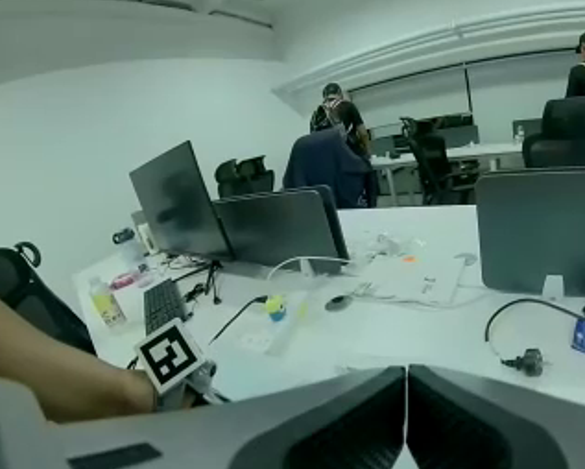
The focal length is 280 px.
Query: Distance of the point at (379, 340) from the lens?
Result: 0.49 metres
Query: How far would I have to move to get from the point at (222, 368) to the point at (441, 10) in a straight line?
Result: 3.76 metres
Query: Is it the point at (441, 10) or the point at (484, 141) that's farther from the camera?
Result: the point at (484, 141)
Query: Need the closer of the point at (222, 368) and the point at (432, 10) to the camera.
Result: the point at (222, 368)
